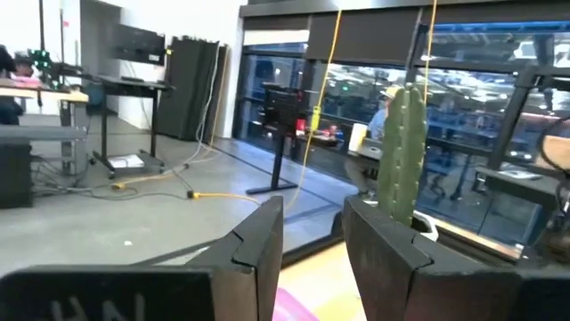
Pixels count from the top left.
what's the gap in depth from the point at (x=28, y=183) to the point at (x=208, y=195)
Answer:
2.5 feet
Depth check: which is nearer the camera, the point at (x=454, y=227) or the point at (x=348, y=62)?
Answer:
the point at (x=454, y=227)
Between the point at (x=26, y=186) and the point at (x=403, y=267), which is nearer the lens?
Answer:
the point at (x=403, y=267)
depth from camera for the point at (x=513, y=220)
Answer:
8.9 feet
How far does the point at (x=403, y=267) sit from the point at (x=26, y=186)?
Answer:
10.2 feet
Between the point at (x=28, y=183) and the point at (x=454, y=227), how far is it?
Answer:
9.8 feet
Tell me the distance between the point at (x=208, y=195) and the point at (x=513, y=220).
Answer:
9.9 feet
